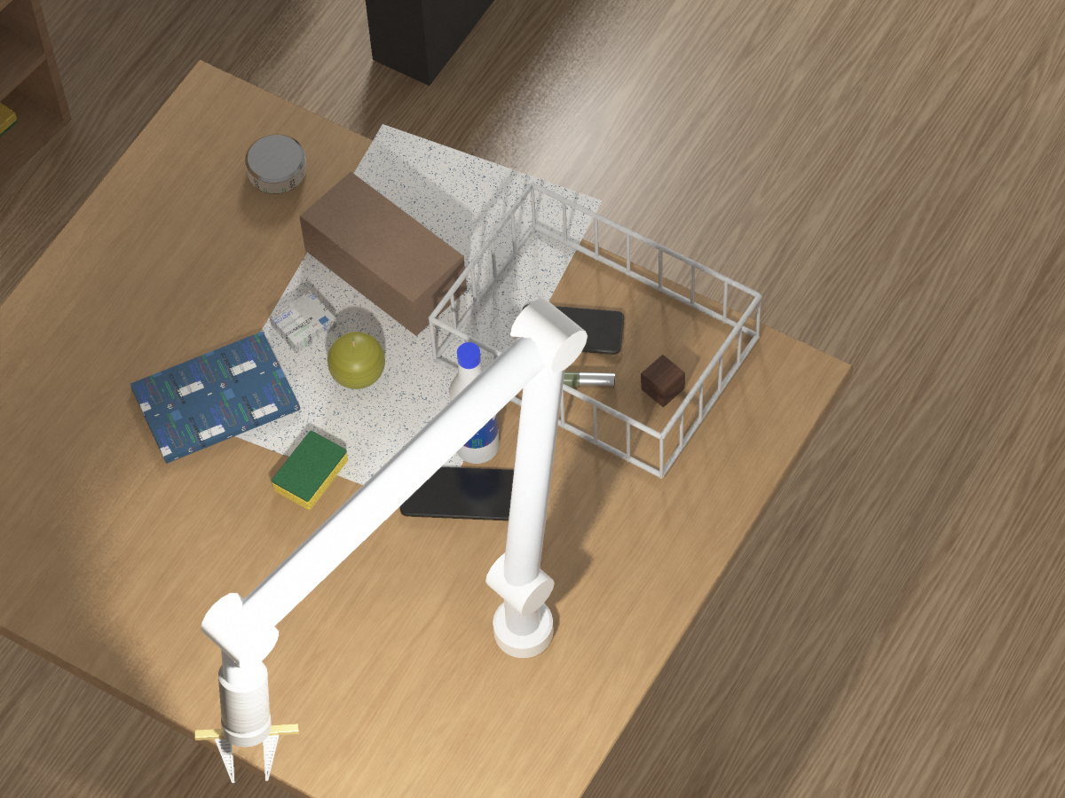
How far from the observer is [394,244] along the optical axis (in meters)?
4.114

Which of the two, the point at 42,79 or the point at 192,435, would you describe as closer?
the point at 192,435

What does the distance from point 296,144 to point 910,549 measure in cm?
120.8

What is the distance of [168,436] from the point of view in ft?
13.293

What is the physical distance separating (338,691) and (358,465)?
1.096 ft

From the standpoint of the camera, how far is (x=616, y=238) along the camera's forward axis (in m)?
5.085

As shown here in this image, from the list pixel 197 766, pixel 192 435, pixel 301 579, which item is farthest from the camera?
pixel 197 766

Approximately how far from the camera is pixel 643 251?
5070 mm

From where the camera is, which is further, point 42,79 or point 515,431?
point 42,79

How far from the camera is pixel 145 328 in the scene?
4.157 m

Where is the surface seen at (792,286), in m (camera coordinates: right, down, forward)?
(0.433, -0.187, 5.023)

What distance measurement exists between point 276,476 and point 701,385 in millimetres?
575

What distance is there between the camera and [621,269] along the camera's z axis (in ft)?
13.692

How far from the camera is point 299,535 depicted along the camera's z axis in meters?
3.978

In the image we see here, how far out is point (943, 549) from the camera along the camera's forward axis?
4754mm

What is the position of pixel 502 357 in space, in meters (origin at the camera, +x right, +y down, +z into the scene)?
(-0.033, -0.046, 3.361)

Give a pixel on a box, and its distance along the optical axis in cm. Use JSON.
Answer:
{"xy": [382, 252], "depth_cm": 410.7}

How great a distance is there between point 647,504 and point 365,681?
1.465 feet
